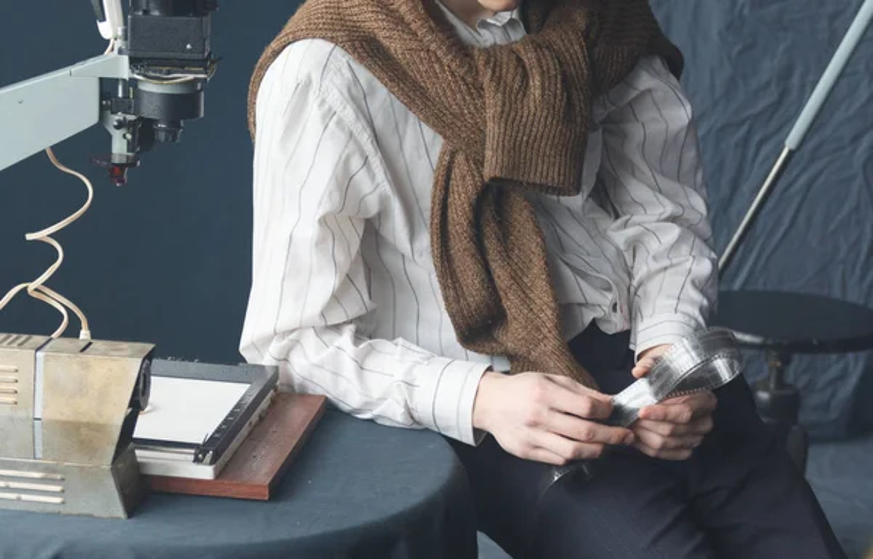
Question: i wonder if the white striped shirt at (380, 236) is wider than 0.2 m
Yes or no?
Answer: Yes.

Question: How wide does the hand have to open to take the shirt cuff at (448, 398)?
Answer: Around 0.09 m, I'd say.

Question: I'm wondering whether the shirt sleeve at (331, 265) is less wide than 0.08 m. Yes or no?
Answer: No.

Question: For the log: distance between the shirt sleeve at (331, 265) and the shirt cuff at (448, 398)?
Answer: That's roughly 0.20 m.

